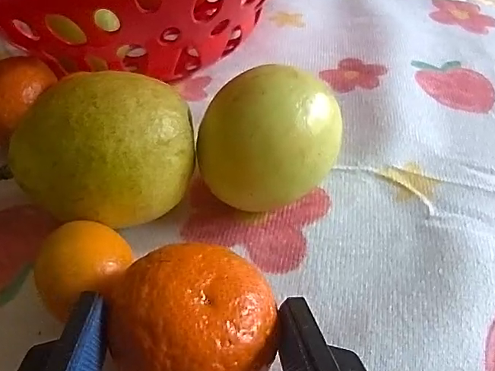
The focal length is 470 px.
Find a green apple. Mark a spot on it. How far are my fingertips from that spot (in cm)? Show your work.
Where the fingertips would meet: pixel (194, 311), depth ≈ 12.9 cm
Green apple: pixel (269, 137), depth ≈ 14.9 cm
Ahead = object depth − fingertip depth = 14.9 − 12.9 = 2.0 cm
Right of the fingertips ≈ 2.4 cm
Down from the fingertips ≈ -5.1 cm
Total distance = √(ahead² + right² + down²) = √(2.0² + 2.4² + (-5.1)²) = 6.0 cm
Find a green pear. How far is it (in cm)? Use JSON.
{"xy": [102, 148], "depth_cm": 14.4}
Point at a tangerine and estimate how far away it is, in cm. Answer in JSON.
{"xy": [197, 327], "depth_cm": 10.1}
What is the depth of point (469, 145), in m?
0.185
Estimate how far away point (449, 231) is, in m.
0.154
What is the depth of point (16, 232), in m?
0.183
